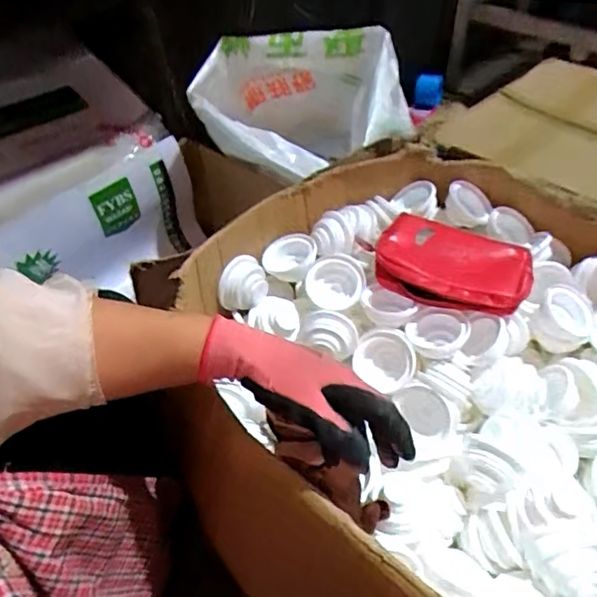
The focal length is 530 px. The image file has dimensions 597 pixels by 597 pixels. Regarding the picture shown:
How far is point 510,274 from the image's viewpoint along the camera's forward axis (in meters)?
0.695

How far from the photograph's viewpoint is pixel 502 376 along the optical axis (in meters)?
0.635

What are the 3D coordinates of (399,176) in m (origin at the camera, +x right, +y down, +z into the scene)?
(0.142, -0.172, 0.750)

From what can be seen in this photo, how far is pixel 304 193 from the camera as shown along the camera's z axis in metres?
0.723

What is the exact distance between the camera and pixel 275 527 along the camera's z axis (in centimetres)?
46.5

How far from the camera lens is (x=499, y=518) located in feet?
1.893

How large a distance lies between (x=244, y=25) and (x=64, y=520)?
0.775m

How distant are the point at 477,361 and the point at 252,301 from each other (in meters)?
0.283

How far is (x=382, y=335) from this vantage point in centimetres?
65.3

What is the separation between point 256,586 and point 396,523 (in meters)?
0.155

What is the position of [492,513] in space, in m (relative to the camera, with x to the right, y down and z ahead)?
(0.212, 0.235, 0.579)

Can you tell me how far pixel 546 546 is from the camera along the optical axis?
526 mm

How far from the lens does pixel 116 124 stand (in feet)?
3.242

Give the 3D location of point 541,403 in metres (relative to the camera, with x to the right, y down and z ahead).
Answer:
(0.300, 0.130, 0.654)

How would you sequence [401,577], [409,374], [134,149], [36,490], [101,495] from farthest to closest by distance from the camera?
1. [134,149]
2. [409,374]
3. [101,495]
4. [36,490]
5. [401,577]

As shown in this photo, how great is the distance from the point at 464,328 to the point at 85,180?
0.702 meters

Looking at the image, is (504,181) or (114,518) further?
(504,181)

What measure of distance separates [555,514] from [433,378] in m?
0.184

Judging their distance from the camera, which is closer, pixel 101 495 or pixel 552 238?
pixel 101 495

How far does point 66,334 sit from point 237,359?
0.124 metres

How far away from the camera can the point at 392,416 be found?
1.357 feet

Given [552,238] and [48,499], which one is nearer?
[48,499]

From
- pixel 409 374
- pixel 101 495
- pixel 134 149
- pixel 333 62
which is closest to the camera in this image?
pixel 101 495
